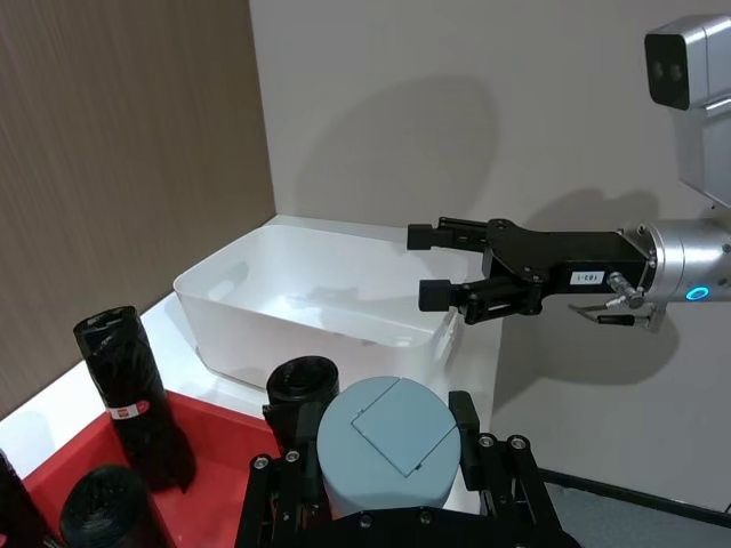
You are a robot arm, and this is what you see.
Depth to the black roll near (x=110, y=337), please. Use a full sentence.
Looking through the camera, the black roll near (x=110, y=337) is about 33.1 cm away.
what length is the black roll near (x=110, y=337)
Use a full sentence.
At full length, the black roll near (x=110, y=337) measures close to 15.7 cm.
